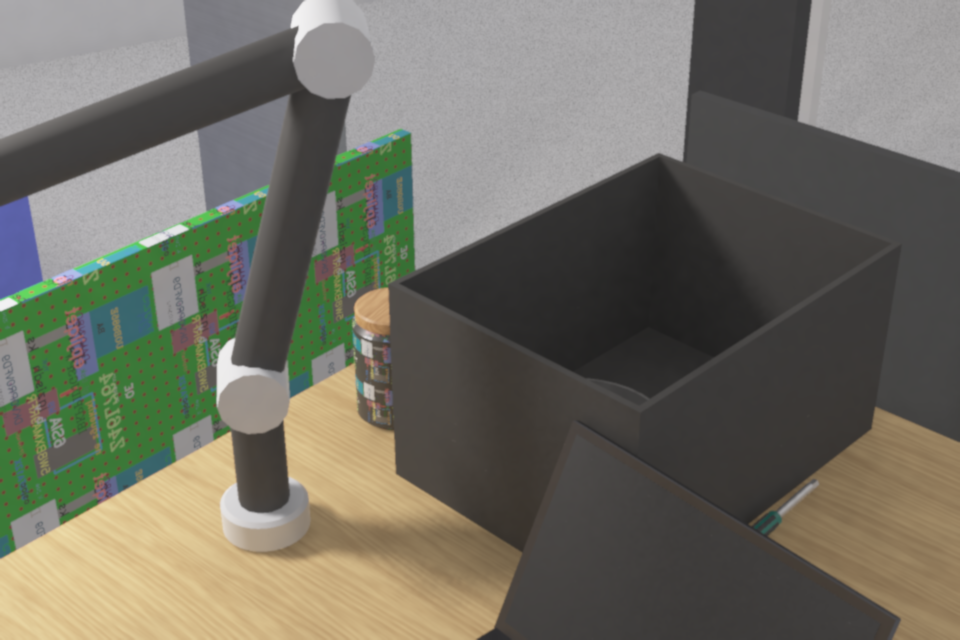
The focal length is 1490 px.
Which of point (707, 613) and point (811, 469) is the camera farther from? Answer: Point (811, 469), I'd say.
Which of point (649, 362) and point (426, 411) is the camera farther from? Answer: Point (649, 362), I'd say.
Which of point (607, 362) and point (116, 135) is the camera farther from? Answer: Point (607, 362), I'd say.
Depth reading at point (192, 275)? Answer: Depth: 5.7 feet.
How far is point (707, 613) to point (811, 469)? Answer: 1.3 feet
